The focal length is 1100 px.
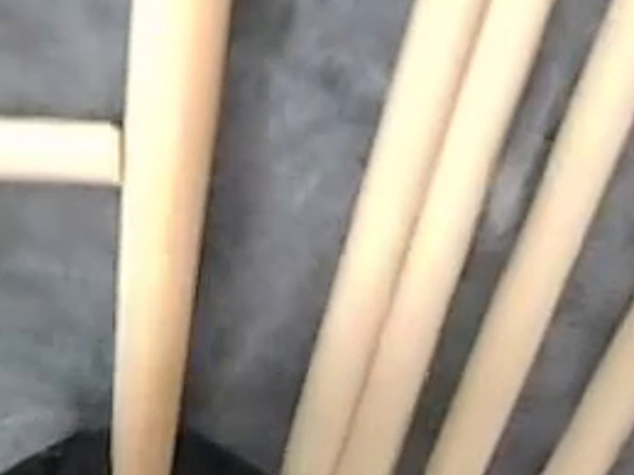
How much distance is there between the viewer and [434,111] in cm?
9.9

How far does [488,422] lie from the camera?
0.372 feet

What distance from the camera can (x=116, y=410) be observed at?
10.9 centimetres

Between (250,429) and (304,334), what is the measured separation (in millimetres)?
12

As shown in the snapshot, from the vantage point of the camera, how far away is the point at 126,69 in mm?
99

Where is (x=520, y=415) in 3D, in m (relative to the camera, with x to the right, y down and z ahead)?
(0.021, 0.019, 0.117)

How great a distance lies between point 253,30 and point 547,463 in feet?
0.183

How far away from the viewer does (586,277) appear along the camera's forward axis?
11.1 centimetres

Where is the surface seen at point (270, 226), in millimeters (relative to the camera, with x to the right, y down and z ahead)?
(-4, -1, 106)

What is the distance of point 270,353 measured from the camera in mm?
111

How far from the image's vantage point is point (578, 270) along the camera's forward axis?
0.111 metres

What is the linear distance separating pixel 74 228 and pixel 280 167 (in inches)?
0.81

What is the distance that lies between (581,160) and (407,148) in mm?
16

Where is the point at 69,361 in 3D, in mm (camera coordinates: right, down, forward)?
(-25, 13, 110)

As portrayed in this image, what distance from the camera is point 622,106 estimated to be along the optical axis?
0.331 ft

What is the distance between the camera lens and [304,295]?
109 millimetres
